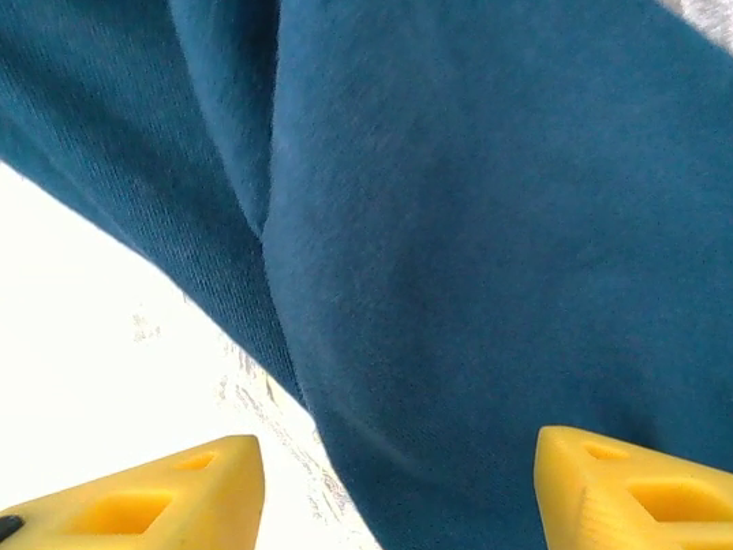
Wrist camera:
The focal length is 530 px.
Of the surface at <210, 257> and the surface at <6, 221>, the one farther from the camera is the surface at <6, 221>.
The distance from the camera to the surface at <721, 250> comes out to 0.150 m.
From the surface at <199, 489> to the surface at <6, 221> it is 0.203 m.
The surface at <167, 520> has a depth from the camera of 0.066 m.
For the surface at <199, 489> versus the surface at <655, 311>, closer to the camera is the surface at <199, 489>.
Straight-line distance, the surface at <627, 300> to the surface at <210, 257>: 0.123 m.
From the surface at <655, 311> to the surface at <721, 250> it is 0.027 m.
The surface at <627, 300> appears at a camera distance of 0.152 m.
